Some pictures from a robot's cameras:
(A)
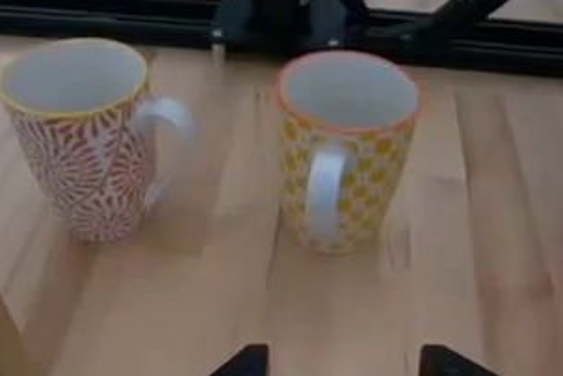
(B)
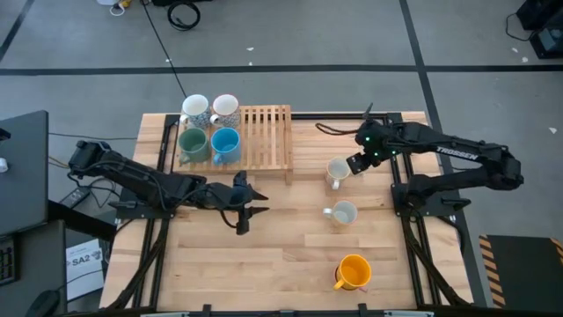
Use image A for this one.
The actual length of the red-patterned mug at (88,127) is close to 11.7 centimeters.
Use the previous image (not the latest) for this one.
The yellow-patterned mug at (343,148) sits 32.8 centimeters from the camera.
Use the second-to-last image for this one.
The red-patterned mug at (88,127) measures 8.2 centimeters across.
